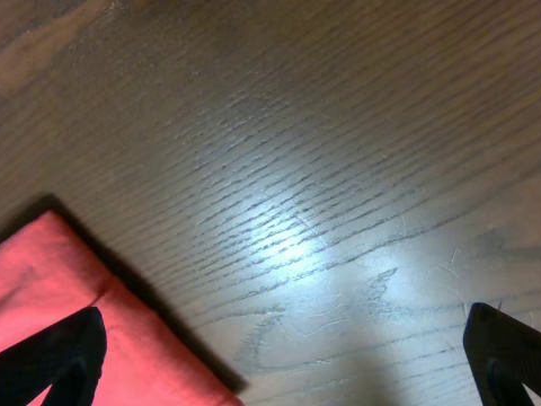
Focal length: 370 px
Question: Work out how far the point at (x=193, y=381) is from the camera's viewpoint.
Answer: 9.8 in.

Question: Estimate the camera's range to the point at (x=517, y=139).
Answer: 6.7 in.

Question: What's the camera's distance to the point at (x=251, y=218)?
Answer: 7.9 in.

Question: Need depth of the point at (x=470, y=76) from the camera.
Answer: 6.3 in.

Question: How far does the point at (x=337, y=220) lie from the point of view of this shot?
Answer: 7.8 in.

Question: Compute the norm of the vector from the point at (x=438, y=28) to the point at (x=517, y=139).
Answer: 2.6 in.

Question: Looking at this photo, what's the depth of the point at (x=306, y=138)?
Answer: 7.0 in.

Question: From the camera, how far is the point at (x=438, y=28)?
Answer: 6.0 in.

